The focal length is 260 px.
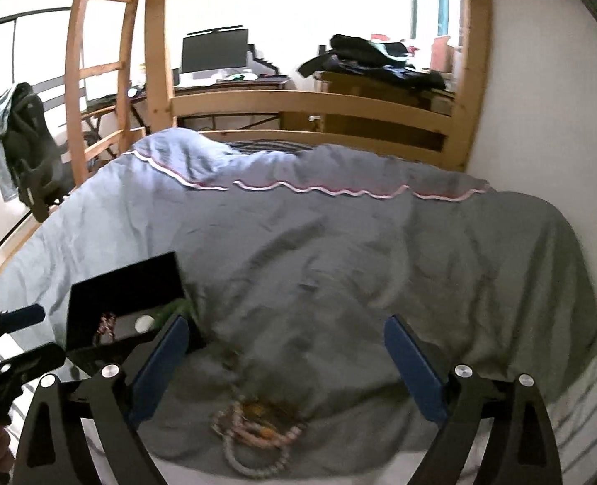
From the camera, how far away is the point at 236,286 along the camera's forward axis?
336 mm

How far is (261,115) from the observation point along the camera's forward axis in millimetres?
1789

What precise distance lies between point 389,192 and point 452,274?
25.0cm

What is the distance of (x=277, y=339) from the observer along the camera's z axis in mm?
278

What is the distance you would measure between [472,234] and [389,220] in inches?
7.14

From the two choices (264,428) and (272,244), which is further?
(272,244)

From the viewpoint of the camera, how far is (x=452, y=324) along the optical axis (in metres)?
0.291

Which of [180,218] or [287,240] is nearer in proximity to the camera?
[287,240]

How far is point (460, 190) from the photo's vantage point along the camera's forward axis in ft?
1.758

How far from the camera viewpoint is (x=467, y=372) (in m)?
0.062

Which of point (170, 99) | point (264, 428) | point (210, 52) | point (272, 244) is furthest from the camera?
point (210, 52)

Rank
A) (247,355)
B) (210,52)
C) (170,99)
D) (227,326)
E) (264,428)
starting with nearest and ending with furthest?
(264,428) < (247,355) < (227,326) < (170,99) < (210,52)

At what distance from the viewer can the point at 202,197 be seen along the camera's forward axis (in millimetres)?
516

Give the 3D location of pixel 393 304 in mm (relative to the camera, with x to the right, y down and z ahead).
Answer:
(121, 78, 305)

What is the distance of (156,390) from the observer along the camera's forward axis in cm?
6.7

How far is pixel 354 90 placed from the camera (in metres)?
0.770

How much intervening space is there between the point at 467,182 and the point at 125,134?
1.122m

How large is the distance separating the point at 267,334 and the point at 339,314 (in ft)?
0.296

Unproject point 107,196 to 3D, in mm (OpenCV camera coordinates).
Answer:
(-407, -102, 431)

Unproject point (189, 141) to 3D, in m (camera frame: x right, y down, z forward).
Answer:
(-0.282, -0.266, 0.591)

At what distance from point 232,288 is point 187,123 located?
1.977 m

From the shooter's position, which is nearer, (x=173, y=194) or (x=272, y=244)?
(x=272, y=244)

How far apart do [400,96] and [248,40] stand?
50.82 inches
